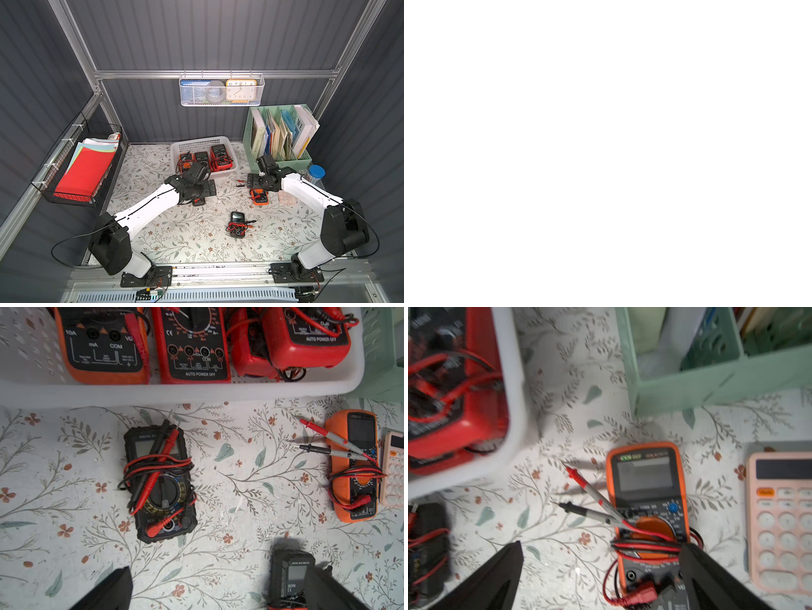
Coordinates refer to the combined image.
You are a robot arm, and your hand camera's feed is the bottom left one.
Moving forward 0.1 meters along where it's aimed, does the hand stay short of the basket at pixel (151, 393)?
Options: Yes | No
No
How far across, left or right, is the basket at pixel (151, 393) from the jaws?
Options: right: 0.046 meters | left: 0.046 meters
left: 0.046 meters
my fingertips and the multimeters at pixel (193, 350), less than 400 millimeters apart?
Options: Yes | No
Yes
